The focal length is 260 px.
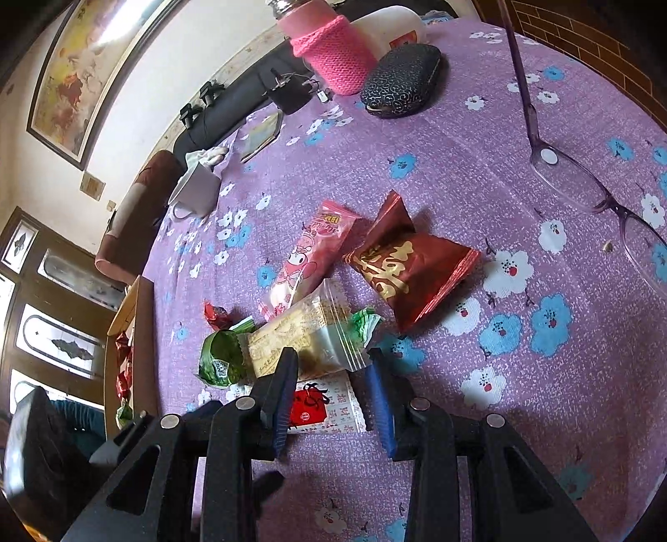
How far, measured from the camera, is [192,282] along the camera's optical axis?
0.291 m

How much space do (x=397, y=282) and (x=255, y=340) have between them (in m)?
0.100

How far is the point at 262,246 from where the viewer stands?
22.2 centimetres

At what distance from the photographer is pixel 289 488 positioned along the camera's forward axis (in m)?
0.120

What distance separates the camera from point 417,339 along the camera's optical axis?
0.384 ft

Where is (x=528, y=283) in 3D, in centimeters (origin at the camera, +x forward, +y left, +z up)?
(9.3, -9.4, 0.2)

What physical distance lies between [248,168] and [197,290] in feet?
0.654

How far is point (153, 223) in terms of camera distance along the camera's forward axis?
1.262 m

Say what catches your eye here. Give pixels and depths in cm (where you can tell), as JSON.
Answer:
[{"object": "green packet", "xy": [221, 359], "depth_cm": 15.3}, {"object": "white-and-red packet", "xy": [329, 404], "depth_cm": 12.2}, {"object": "beige clear-wrapped biscuit packet", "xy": [303, 341]}, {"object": "dark red packet", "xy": [412, 271], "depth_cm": 10.7}, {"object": "wooden box", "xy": [125, 332]}, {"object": "pink packet", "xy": [309, 254], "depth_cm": 15.7}]

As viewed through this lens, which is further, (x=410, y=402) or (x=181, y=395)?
(x=181, y=395)

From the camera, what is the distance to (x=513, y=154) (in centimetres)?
11.4

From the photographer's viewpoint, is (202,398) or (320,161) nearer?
(202,398)

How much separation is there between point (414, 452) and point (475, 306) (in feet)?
0.241

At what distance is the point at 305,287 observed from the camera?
15.8 cm

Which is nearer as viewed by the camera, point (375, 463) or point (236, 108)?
point (375, 463)

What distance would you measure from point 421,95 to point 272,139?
0.824 ft

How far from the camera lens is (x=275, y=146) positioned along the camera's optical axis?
322mm

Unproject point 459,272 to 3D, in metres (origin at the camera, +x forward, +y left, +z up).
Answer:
(0.100, -0.056, 0.007)
